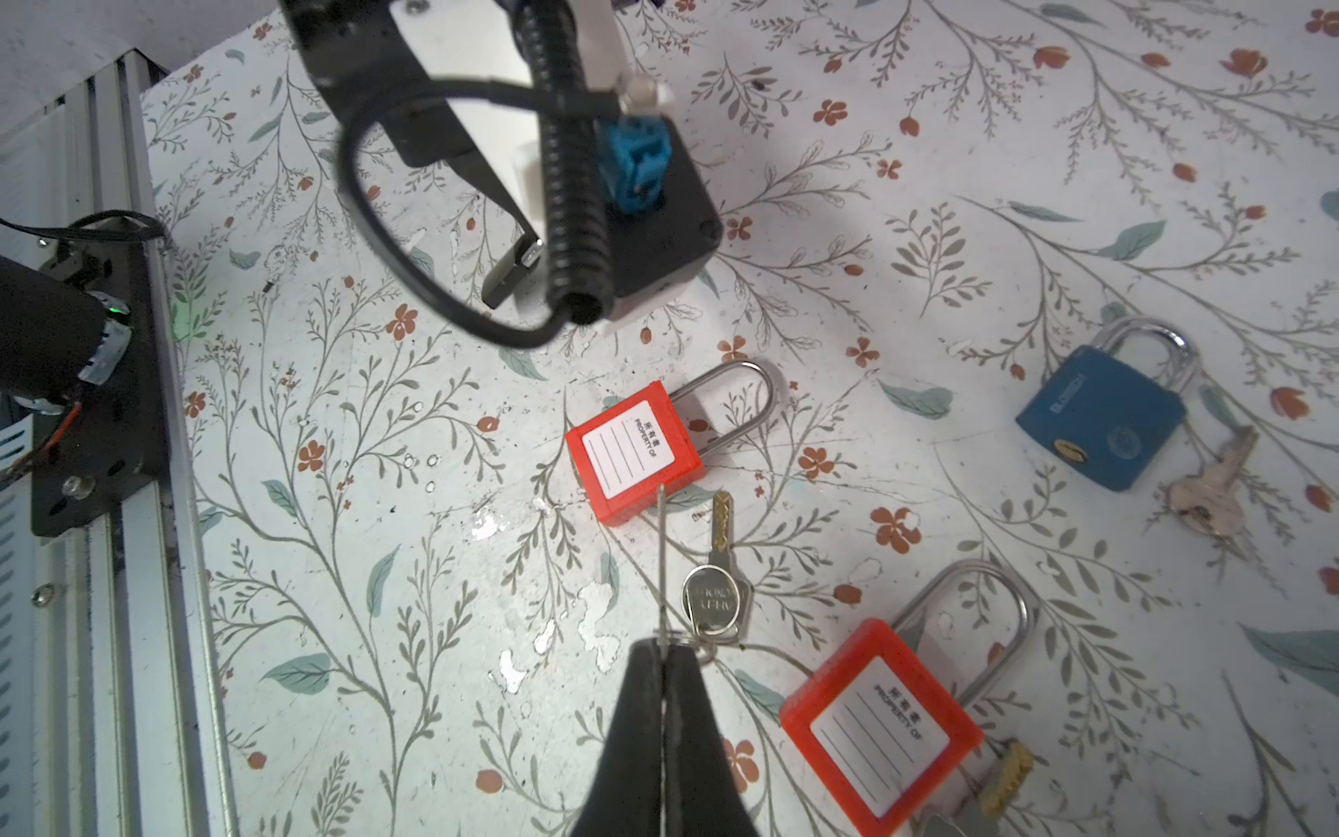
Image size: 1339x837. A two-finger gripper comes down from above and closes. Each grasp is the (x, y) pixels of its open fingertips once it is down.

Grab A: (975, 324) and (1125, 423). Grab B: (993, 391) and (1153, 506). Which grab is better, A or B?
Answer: B

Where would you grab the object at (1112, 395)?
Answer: [[1041, 480], [1135, 359]]

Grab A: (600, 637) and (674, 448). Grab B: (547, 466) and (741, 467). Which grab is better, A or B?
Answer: B

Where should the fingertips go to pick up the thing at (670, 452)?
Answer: [[587, 542], [730, 458]]

